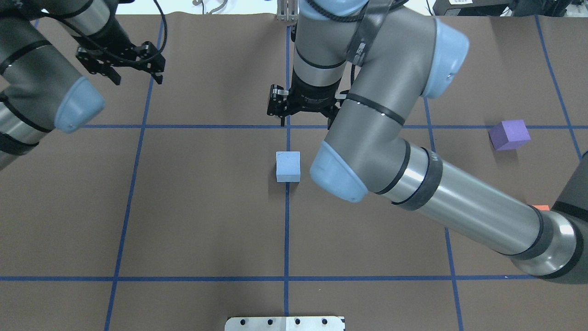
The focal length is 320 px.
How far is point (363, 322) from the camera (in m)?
0.727
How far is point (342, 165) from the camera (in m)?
0.357
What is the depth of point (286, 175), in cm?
80.1
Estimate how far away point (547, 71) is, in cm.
97.7
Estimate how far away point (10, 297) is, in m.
0.733
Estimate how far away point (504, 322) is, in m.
0.732
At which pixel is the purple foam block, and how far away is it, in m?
(507, 134), 0.835 m
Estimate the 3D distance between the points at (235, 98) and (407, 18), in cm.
66.1
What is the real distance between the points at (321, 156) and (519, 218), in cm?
26.5
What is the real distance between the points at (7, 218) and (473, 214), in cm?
101.5
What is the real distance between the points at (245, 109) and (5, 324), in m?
0.743
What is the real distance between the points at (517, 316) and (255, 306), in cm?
60.0
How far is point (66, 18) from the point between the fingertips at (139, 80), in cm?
21.3
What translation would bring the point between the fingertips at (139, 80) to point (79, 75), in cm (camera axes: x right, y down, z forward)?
2.6, 5.4, -22.7
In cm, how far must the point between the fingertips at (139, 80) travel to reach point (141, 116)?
24.5
